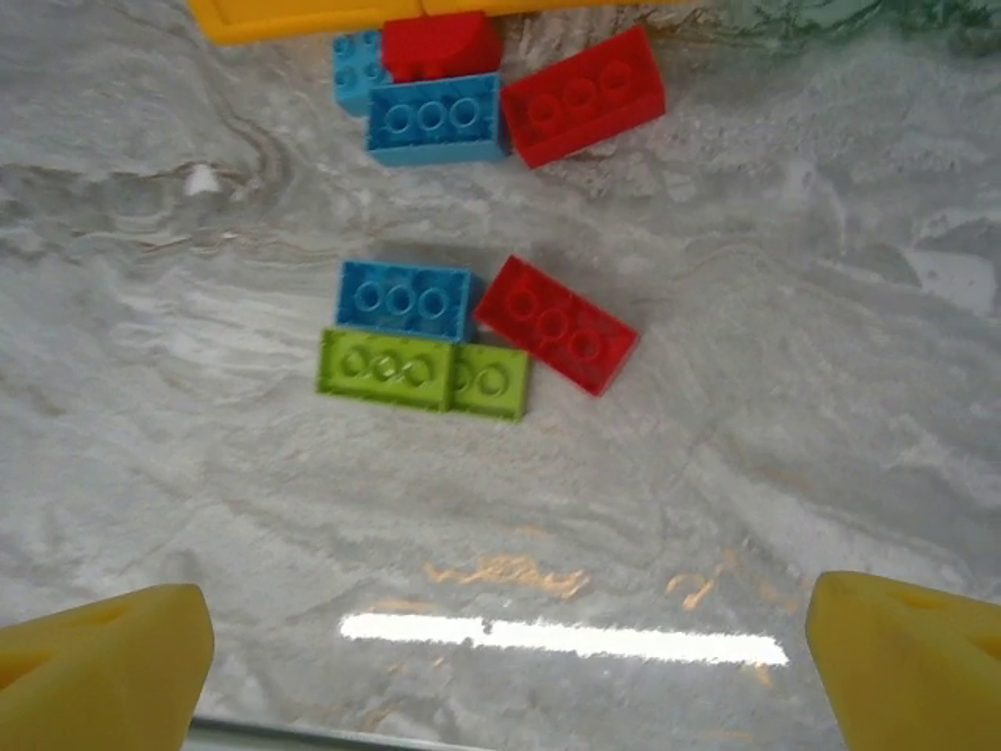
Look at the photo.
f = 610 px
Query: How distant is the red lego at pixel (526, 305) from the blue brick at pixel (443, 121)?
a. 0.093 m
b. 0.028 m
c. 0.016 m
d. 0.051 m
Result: a
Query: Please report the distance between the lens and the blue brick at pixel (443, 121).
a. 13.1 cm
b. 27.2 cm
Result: b
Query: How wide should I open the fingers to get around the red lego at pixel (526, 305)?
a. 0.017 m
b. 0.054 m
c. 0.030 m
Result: c
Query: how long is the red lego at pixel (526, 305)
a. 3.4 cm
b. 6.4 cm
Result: b
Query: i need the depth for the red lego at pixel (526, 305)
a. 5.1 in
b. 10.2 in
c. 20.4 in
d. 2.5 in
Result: b
